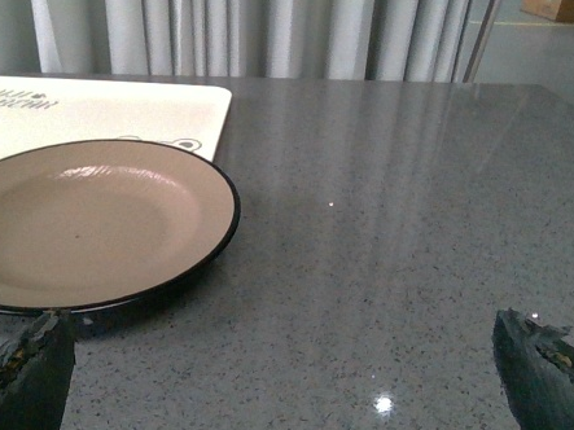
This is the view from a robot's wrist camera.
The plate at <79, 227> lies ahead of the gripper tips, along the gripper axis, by 26.2 centimetres.
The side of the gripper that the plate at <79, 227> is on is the left.
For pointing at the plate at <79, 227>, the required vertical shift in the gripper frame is down.
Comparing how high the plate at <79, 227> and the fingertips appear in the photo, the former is higher.
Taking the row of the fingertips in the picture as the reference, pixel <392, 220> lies above it.
